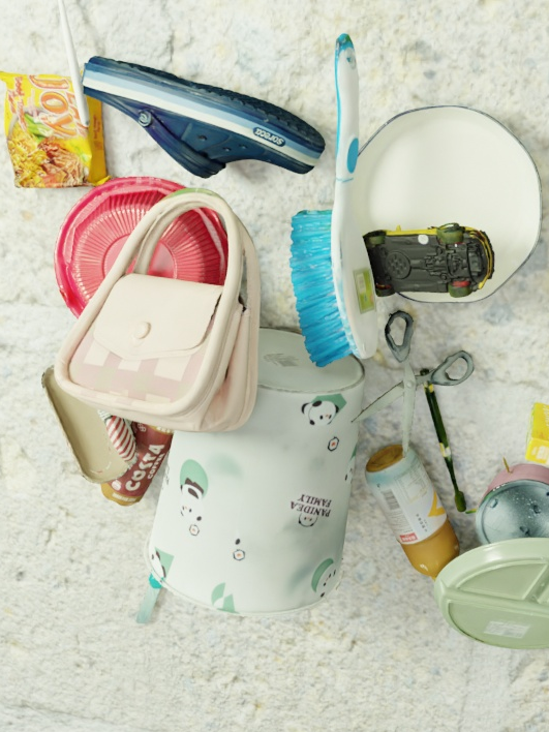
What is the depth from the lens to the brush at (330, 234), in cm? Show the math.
Edges: (341, 35), (366, 356)
Real size parallel to the image plane: about 31.7 cm
Apparent size = sqrt((366 - 341)^2 + (356 - 35)^2) = 322 px
Focal length: about 950 px
Depth = focal length * real size / apparent size = 950 * 31.7 / 322 = 93.5 cm
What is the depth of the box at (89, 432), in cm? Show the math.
Edges: (50, 367), (102, 483)
Real size parallel to the image plane: about 14.8 cm
Apparent size = sqrt((102 - 50)^2 + (483 - 367)^2) = 127 px
Depth = focal length * real size / apparent size = 950 * 14.8 / 127 = 110.7 cm
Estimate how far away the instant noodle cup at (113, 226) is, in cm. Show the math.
Edges: (55, 247), (227, 247)
Real size parallel to the image plane: about 18.3 cm
Apparent size = 227 - 55 = 172 px
Depth = focal length * real size / apparent size = 950 * 18.3 / 172 = 101.1 cm
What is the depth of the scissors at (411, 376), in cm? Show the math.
Edges: (470, 354), (401, 453)
Real size parallel to the image plane: about 12.9 cm
Apparent size = sqrt((470 - 401)^2 + (453 - 354)^2) = 121 px
Depth = focal length * real size / apparent size = 950 * 12.9 / 121 = 101.3 cm
